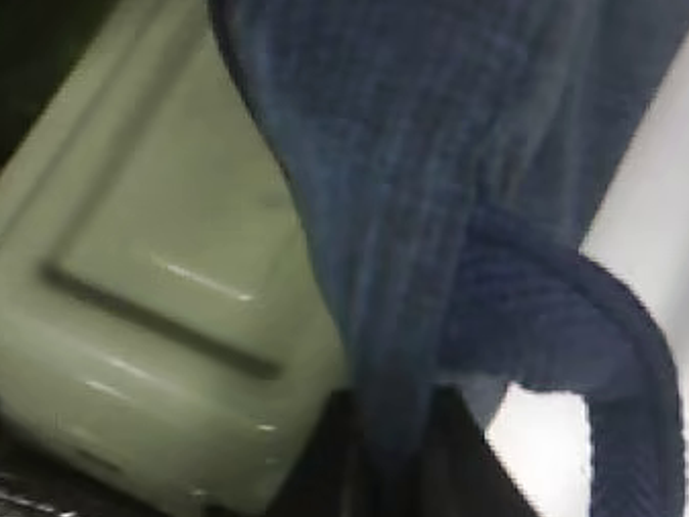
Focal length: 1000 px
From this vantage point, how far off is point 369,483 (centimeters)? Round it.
10

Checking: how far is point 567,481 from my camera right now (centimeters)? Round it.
26

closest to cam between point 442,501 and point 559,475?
point 442,501

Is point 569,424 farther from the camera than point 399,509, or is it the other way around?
point 569,424

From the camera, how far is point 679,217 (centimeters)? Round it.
26

